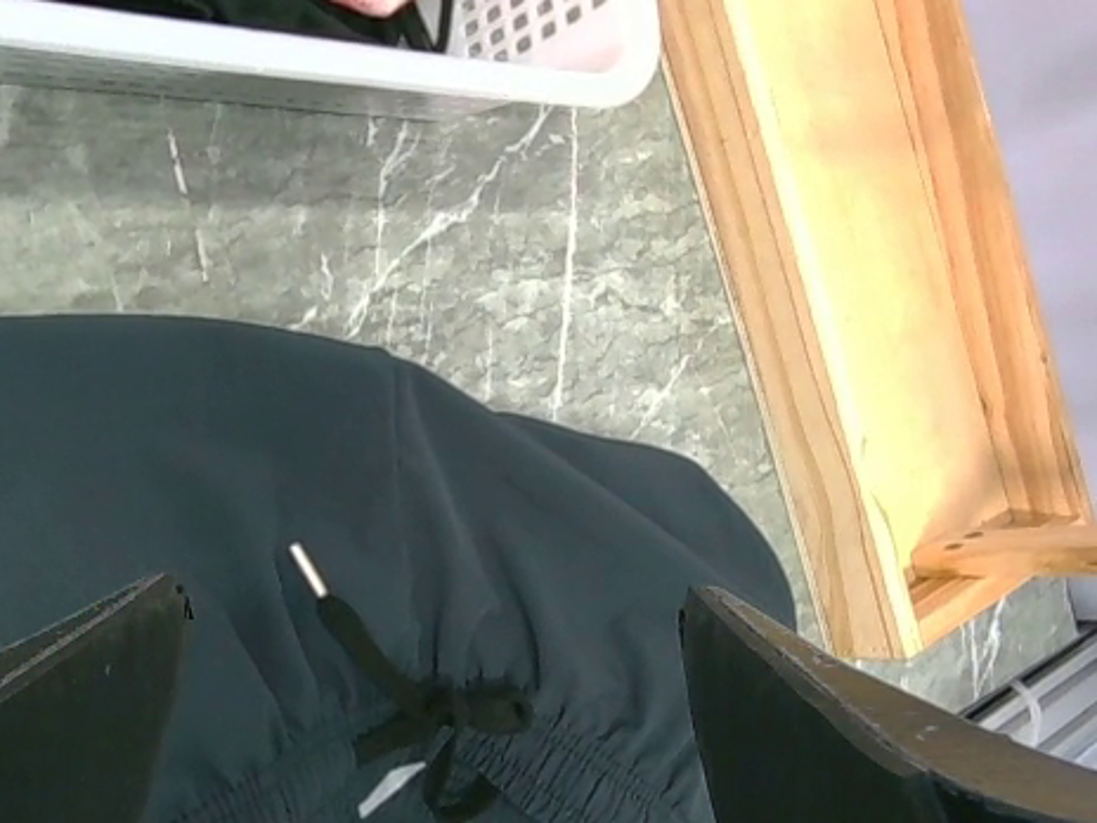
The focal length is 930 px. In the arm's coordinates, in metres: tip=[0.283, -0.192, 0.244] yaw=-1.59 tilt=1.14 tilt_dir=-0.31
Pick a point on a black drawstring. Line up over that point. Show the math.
Black drawstring: pixel (497, 710)
Where the gripper would land: (123, 629)
Offset right in the image: about 0.122 m
Offset up in the image: about -0.028 m
Image right, in the arm's axes = (cos(yaw), sin(yaw)) = (cos(-1.59), sin(-1.59)) = (-0.019, -1.000)
Image up, in the arm's axes = (-sin(yaw), cos(yaw)) = (1.000, -0.019)
Move = offset right * image right + offset up * image up = 0.122 * (-0.019, -1.000) + (-0.028) * (1.000, -0.019) = (-0.030, -0.121) m
New position = tip + move = (0.283, -0.192) + (-0.030, -0.121) = (0.253, -0.313) m
Length of the move = sqrt((-0.030)^2 + (-0.121)^2) = 0.125 m
Already lined up (within 0.02 m)? 0.125 >= 0.02, so no
